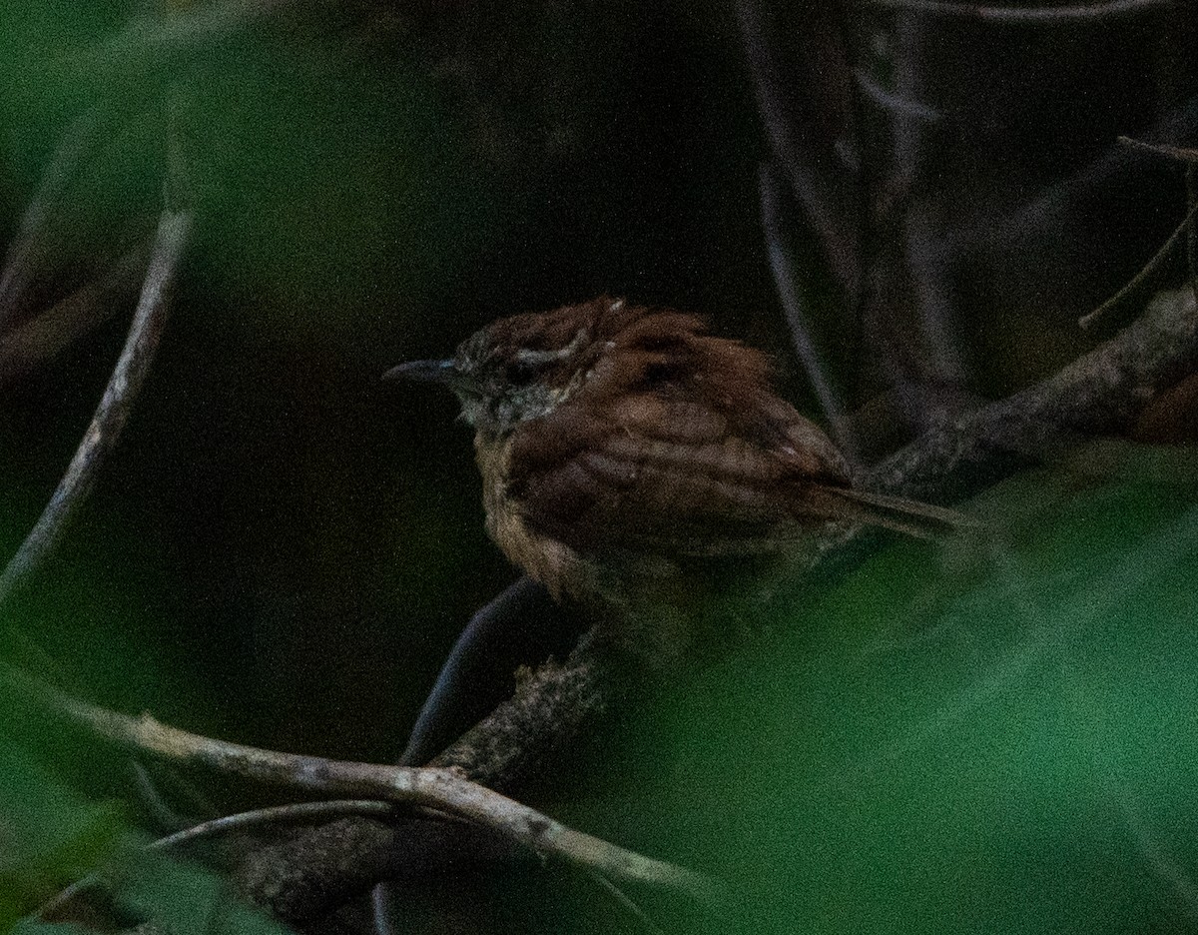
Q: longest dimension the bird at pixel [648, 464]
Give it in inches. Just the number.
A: 5
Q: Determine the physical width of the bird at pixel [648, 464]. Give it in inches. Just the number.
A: 3
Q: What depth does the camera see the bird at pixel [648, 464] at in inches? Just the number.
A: 17
